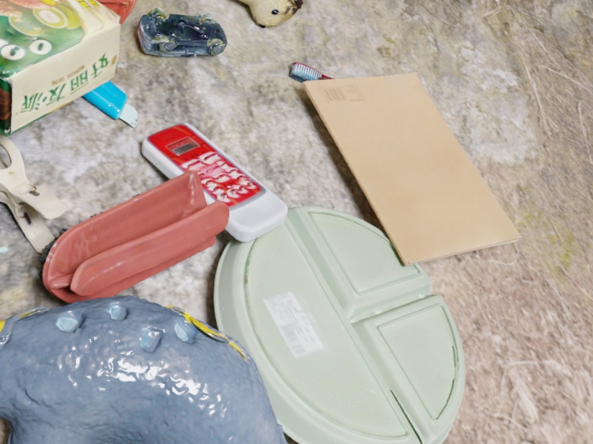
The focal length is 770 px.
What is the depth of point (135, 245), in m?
0.528
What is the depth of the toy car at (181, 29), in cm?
73.1
